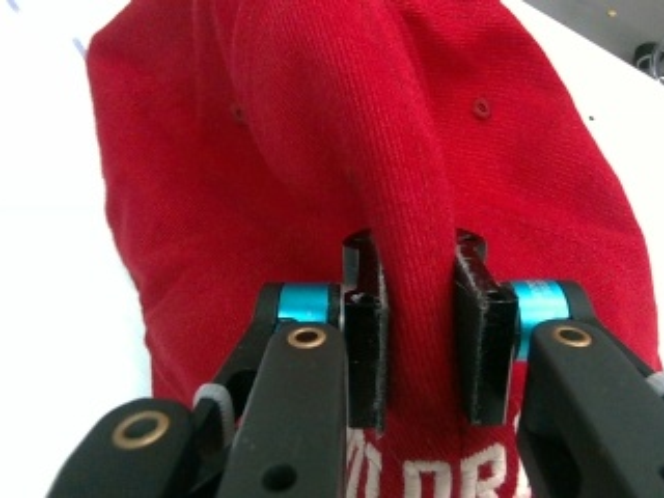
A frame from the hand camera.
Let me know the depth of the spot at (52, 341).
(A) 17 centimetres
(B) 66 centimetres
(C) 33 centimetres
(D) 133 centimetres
(A)
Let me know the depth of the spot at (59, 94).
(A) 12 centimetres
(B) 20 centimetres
(B)
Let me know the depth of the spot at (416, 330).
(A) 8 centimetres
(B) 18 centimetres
(A)
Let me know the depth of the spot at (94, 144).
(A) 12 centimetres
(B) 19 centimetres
(B)
